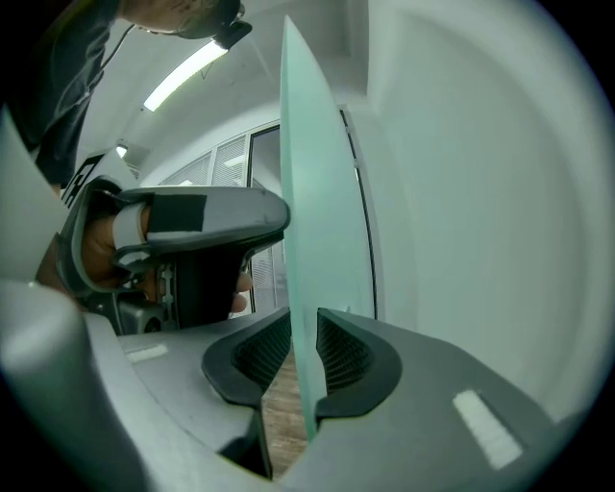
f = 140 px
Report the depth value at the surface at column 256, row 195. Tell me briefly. The surface at column 256, row 195 has a depth from the camera of 7.9 cm.
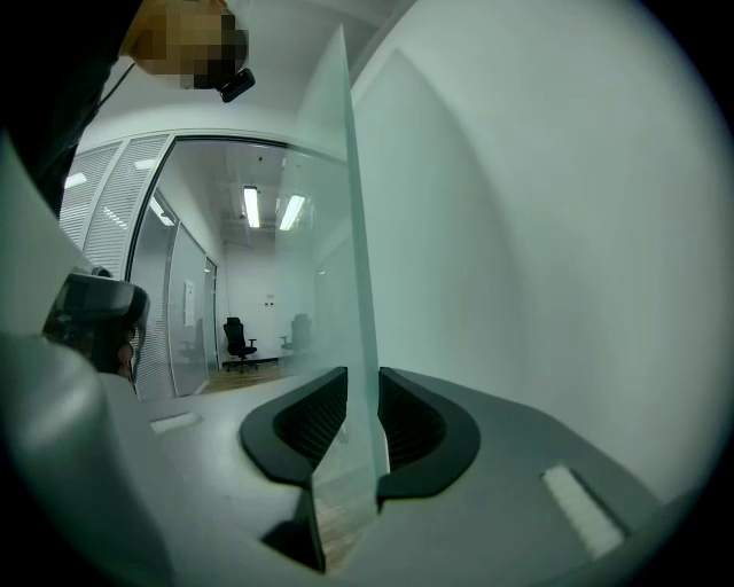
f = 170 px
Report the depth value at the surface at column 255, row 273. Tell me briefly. The surface at column 255, row 273 has a depth from the camera of 353.6 cm.
